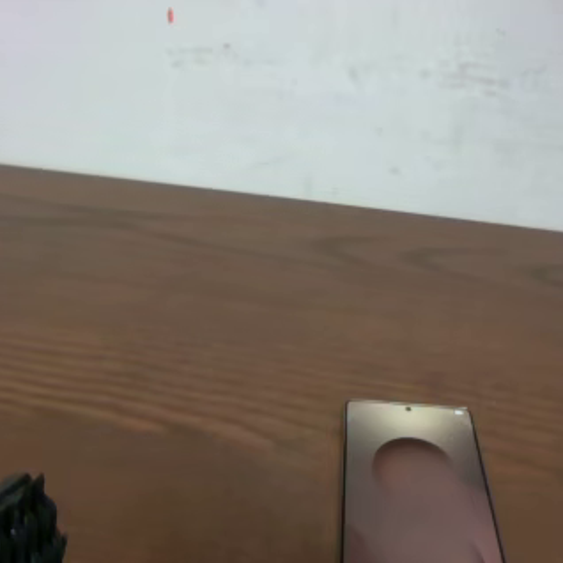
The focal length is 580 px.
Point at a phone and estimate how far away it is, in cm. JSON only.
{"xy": [422, 549], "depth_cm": 26.4}
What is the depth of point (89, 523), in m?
0.270
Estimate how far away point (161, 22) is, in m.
0.542
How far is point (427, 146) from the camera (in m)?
0.580
